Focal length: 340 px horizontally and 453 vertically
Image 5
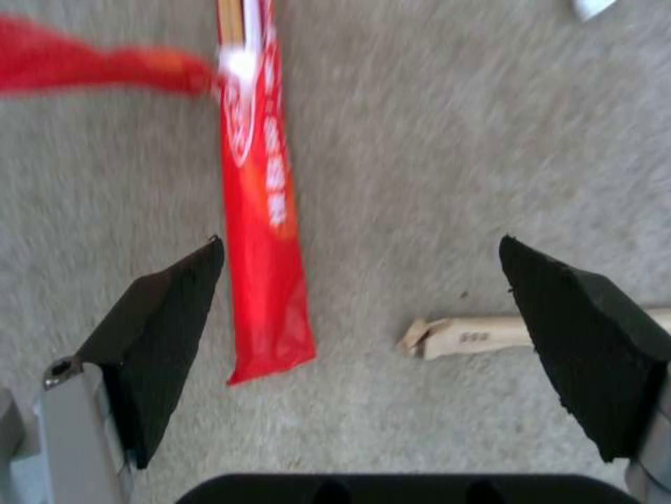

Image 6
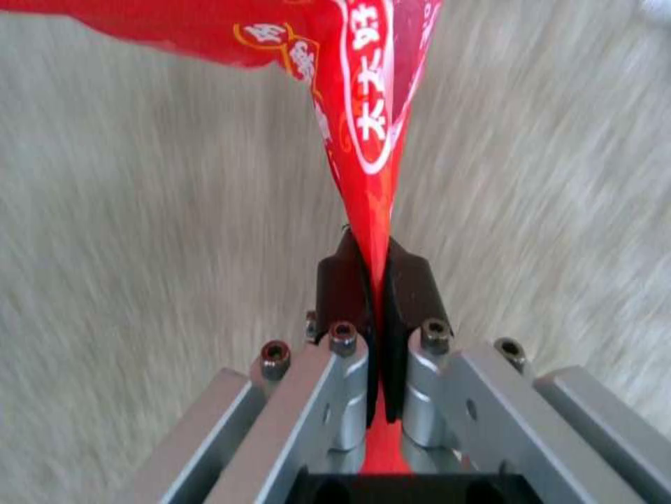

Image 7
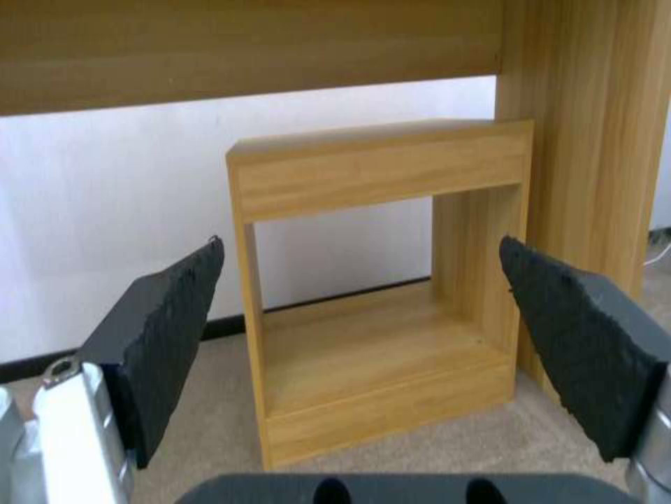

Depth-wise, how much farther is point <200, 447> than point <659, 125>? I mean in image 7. 24.2 centimeters.
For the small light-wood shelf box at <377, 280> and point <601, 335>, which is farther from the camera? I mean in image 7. The small light-wood shelf box at <377, 280>.
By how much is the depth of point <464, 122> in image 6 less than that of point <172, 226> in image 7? 87.7 centimeters.
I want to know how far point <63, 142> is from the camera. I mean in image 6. 13.4 centimeters.
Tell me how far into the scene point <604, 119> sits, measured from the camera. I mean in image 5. 22.0 centimeters.
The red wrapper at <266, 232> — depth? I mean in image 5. 18.1 centimeters.
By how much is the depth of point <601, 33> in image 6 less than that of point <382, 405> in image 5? 5.5 centimeters.
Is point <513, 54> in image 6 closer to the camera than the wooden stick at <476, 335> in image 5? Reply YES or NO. YES.
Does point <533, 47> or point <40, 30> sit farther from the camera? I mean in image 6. Point <533, 47>.
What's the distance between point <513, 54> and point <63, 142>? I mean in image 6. 19.7 centimeters.
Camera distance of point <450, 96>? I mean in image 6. 15.7 centimeters.
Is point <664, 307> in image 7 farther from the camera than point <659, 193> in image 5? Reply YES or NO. YES.
